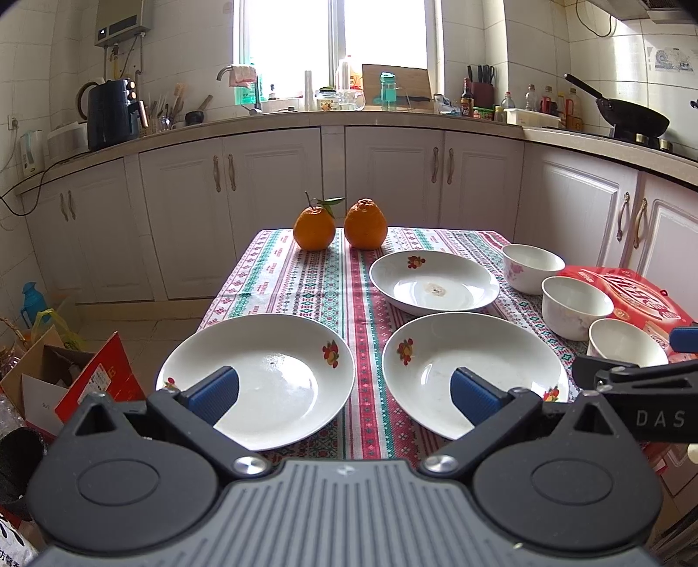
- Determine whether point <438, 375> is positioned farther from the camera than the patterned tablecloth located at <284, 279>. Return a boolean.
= false
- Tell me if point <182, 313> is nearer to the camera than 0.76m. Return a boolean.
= false
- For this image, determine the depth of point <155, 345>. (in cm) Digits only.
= 123.0
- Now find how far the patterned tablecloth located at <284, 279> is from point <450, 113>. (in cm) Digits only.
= 139.5
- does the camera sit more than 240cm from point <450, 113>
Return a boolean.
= false
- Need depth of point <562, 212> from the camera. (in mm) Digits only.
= 945
